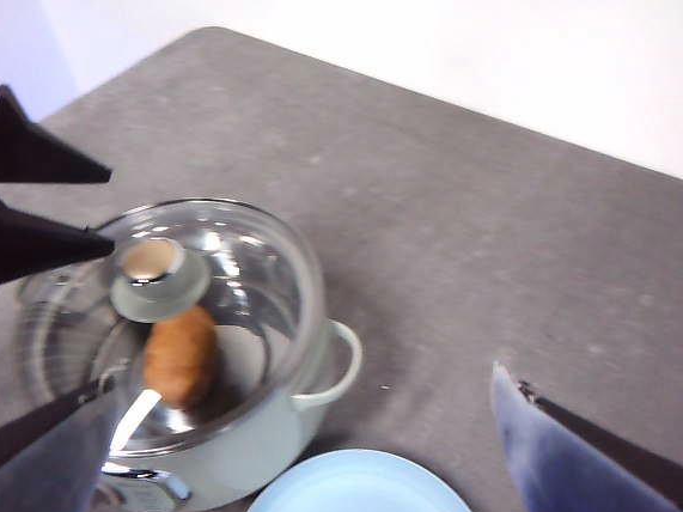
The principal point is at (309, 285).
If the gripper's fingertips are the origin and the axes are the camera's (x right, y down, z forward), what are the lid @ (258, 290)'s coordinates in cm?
(-4.9, -2.1, 38.4)
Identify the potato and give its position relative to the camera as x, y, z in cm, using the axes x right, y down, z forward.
(-10.5, 5.5, 43.4)
